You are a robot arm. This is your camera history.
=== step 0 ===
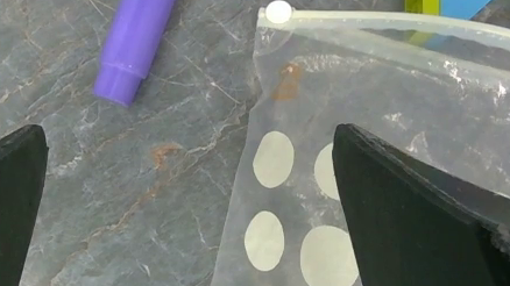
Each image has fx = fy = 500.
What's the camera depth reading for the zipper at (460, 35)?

About 28.3 cm

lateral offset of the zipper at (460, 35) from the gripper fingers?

Right: 15.2 cm

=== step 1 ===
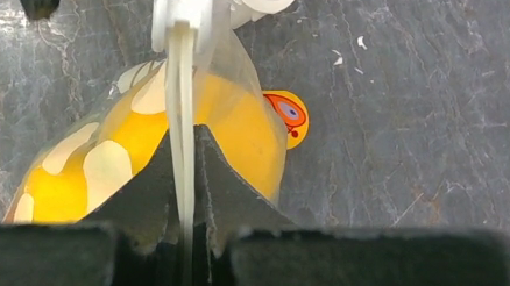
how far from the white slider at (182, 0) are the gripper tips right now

About 6.2 cm

